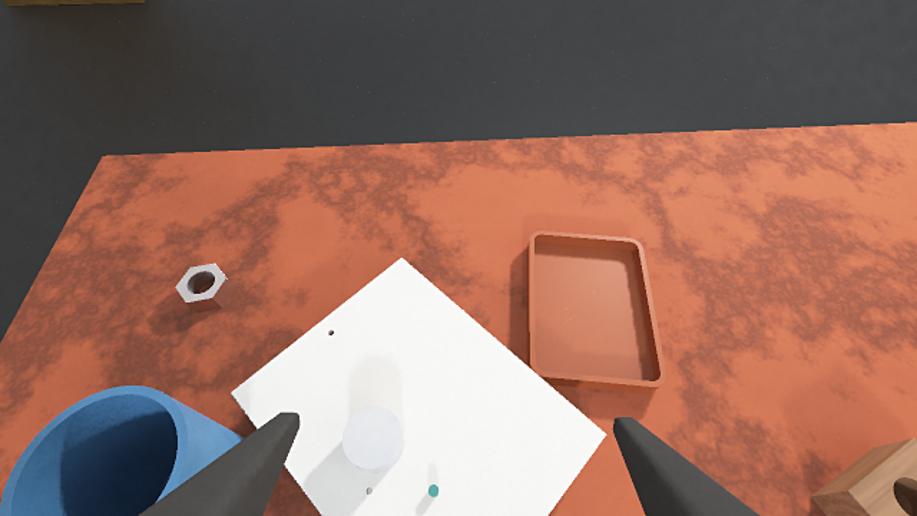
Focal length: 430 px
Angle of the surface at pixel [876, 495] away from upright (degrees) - 90°
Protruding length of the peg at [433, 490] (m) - 0.007 m
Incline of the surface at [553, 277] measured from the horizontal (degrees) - 0°
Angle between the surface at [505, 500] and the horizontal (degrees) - 0°
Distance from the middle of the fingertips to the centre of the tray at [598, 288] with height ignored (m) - 0.202 m
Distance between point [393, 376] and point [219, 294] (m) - 0.194 m
